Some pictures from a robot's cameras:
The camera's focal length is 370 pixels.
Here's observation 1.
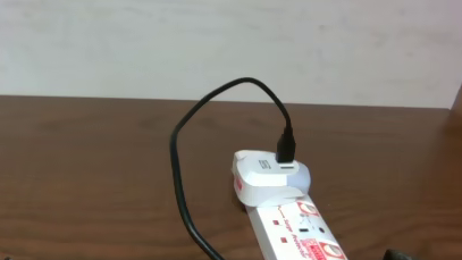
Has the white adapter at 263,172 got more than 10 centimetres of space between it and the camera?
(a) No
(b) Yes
b
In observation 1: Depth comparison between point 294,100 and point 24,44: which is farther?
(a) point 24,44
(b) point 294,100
b
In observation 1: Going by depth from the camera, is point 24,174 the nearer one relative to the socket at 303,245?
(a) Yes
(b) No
b
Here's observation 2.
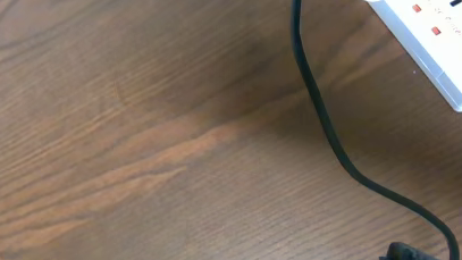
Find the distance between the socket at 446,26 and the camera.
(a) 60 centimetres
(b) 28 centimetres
b
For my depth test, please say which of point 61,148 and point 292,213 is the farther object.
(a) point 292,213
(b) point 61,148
b
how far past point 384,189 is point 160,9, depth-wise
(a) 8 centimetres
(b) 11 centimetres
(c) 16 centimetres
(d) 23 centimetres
a
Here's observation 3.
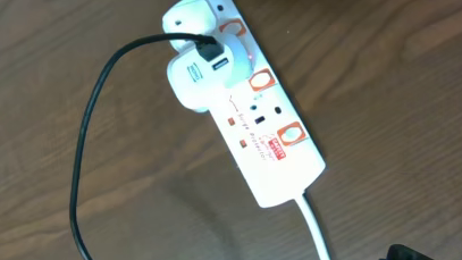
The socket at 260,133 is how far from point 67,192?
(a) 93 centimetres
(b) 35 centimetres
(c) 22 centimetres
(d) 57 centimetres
c
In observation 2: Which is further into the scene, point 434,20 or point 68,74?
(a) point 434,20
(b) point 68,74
b
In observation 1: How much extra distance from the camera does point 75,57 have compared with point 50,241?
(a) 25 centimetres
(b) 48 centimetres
a
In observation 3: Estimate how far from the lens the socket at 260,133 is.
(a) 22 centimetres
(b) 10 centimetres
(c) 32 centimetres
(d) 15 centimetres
c
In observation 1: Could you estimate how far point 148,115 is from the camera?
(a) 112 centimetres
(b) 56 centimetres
b
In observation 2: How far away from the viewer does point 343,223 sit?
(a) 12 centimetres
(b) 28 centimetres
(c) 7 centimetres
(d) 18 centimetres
b
